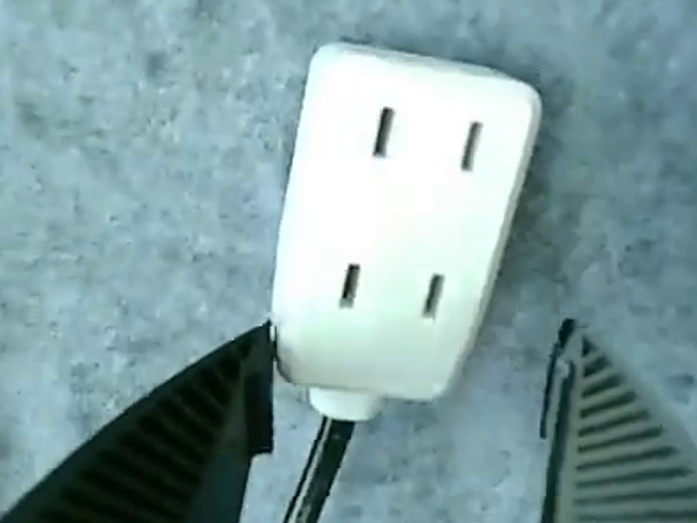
1. Is it the case that pixel (x=18, y=344) lies farther from the camera than the carpet @ (x=20, y=46)? Return a boolean.
True
2. What's the camera's distance to the white outlet block @ (x=405, y=224) in cm? Reply in plain English.
11.3 cm from the camera.
3. Please report the distance between the lens and pixel (x=532, y=353). Report lengths in cm. Reply in plain English.
15.0 cm or so.
4. In this picture, how far from the camera is pixel (x=32, y=307) in cm? Reply in plain English.
Roughly 13.5 cm.
5. Say the depth of pixel (x=142, y=502). Report lengths in cm. Reply in plain English.
9.2 cm.
6. What is the depth value of pixel (x=414, y=343) in cm? Reply in plain English.
The camera is 12.2 cm from pixel (x=414, y=343).
